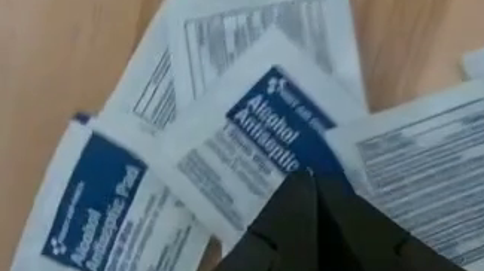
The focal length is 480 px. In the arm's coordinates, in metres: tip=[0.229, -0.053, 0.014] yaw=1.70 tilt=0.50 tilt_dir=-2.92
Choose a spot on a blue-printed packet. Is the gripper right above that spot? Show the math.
Blue-printed packet: pixel (258, 128)
Going straight down, the gripper lands at: (317, 192)
Error right in the image ≈ -0.014 m
Error up in the image ≈ 0.015 m
Image right, in the arm's axes = (cos(yaw), sin(yaw)) = (cos(1.70), sin(1.70)) = (-0.129, 0.992)
Image up, in the arm's axes = (-sin(yaw), cos(yaw)) = (-0.992, -0.129)
Move = error right × image right + error up × image up = -0.014 × (-0.129, 0.992) + 0.015 × (-0.992, -0.129) = (-0.013, -0.016) m
New position = tip + move = (0.229, -0.053) + (-0.013, -0.016) = (0.216, -0.069) m
Distance to move = √((-0.013)² + (-0.016)²) = 0.021 m
Lined up (within 0.02 m)? 0.021 ≥ 0.02, so no
